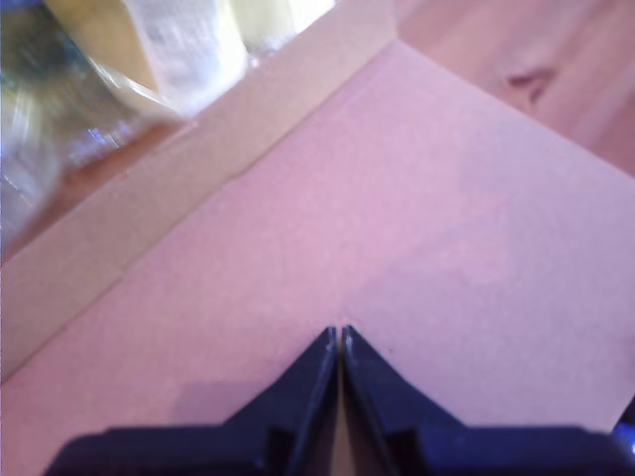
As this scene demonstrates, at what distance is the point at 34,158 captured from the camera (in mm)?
335

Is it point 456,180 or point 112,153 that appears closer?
point 456,180

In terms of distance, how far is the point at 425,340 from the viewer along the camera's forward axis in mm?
139

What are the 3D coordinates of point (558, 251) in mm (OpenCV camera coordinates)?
(77, 3, 148)

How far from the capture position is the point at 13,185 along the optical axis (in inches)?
13.06

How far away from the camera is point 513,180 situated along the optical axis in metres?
0.161

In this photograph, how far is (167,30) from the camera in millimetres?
313

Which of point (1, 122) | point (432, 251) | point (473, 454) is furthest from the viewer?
point (1, 122)

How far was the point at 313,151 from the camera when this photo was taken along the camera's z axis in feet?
0.588

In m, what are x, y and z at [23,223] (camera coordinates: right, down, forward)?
(-0.215, -0.014, 0.321)

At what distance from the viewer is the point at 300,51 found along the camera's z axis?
172 mm

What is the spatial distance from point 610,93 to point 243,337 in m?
0.292

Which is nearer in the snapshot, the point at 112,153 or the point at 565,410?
the point at 565,410

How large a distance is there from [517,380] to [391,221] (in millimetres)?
64

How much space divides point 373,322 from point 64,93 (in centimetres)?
30.9

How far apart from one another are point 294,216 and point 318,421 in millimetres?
87

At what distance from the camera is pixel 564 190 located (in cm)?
15.7

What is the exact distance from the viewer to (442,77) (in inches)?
7.24

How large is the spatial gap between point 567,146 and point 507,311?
0.068 meters

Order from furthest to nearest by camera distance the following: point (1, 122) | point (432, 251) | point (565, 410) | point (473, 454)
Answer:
point (1, 122)
point (432, 251)
point (565, 410)
point (473, 454)

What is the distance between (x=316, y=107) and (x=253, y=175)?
0.039 meters

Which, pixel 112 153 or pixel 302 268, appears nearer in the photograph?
pixel 302 268

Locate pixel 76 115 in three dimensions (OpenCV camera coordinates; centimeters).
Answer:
(-18.7, -9.7, 34.1)
